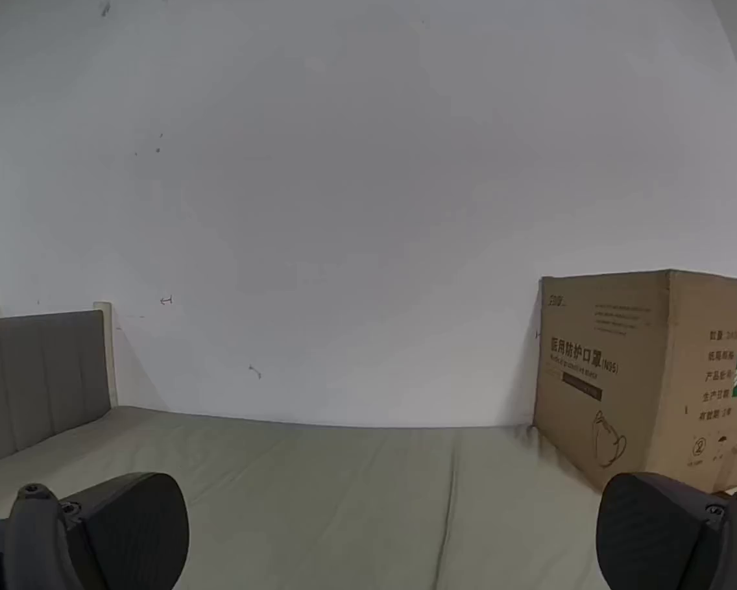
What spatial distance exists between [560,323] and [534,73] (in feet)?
2.926

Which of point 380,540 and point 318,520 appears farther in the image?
point 318,520

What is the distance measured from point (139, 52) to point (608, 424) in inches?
80.92

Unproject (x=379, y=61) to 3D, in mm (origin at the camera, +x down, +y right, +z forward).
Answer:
(-809, 30, 1117)

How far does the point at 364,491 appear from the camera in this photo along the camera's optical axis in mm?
717

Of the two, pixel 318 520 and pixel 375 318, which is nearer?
pixel 318 520

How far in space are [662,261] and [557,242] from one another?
1.556 feet

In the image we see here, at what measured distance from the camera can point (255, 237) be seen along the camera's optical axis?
1.146m

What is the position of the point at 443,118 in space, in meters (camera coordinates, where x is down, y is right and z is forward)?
(-0.583, 0.241, 1.113)

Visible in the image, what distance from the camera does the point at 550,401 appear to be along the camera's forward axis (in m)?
0.997

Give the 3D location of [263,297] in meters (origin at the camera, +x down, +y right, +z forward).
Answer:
(0.007, -0.334, 1.148)

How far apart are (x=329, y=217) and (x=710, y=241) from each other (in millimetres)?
1529

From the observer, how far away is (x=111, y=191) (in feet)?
3.792

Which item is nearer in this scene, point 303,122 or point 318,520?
point 318,520

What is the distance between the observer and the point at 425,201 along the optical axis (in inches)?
44.30

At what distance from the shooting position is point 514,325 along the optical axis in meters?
1.125

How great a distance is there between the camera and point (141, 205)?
3.786ft

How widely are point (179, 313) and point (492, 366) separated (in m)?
1.056

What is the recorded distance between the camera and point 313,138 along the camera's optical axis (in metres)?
1.133

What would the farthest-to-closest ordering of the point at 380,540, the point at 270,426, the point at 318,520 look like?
the point at 270,426 → the point at 318,520 → the point at 380,540

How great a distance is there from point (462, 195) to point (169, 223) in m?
0.991

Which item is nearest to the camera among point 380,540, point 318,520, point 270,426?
point 380,540

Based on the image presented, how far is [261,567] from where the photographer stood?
454 mm
